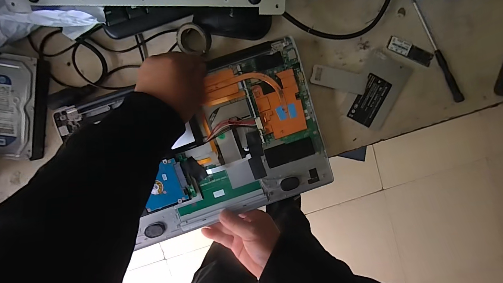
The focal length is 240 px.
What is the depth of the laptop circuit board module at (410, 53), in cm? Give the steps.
Opposite edges: (388, 40), (431, 60)
Actual size ≈ 7.5 cm
Apparent size = sqrt((431 - 388)^2 + (60 - 40)^2) = 47 px
Distance = focal length * actual size / apparent size = 240 * 7.5 / 47 = 38.3 cm
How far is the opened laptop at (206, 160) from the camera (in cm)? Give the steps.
Opposite edges: (62, 139), (301, 61)
Actual size ≈ 37.2 cm
Apparent size = sqrt((301 - 62)^2 + (139 - 61)^2) = 251 px
Distance = focal length * actual size / apparent size = 240 * 37.2 / 251 = 35.6 cm
